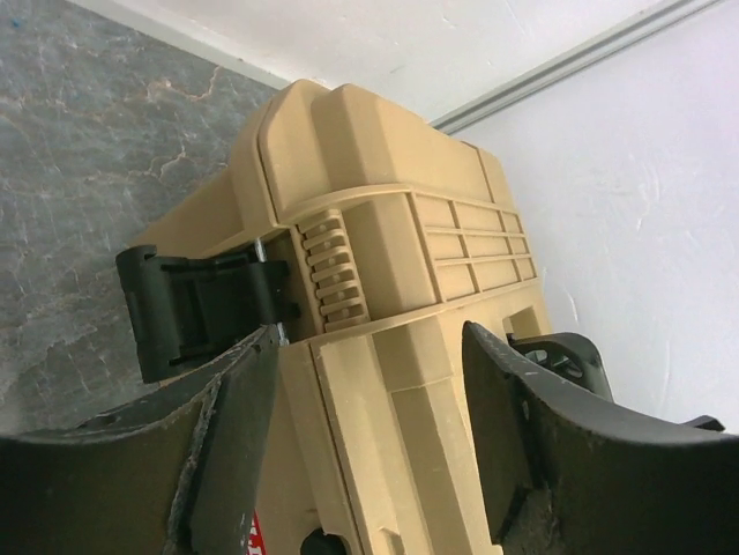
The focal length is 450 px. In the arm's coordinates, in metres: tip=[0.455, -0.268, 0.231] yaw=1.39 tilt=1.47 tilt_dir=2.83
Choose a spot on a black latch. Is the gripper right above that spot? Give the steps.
Black latch: at (191, 306)
Spot straight below the gripper: (77, 430)
Gap right in the picture ~ -0.020 m, after correcting for the viewing angle (in raw pixels, the point is right of the landing spot)
Gap up in the picture ~ 0.030 m
Picture right, in the arm's axes = (cos(yaw), sin(yaw)) = (cos(1.39), sin(1.39)) = (0.180, 0.984)
Picture up, in the arm's axes = (-sin(yaw), cos(yaw)) = (-0.984, 0.180)
Move = gap right * picture right + gap up * picture up = -0.020 * (0.180, 0.984) + 0.030 * (-0.984, 0.180) = (-0.033, -0.014) m
Target = tip + move = (0.455, -0.268) + (-0.033, -0.014) = (0.422, -0.282) m
Distance to move = sqrt((-0.033)**2 + (-0.014)**2) = 0.036 m
Lined up (within 0.02 m)? 0.036 >= 0.02, so no
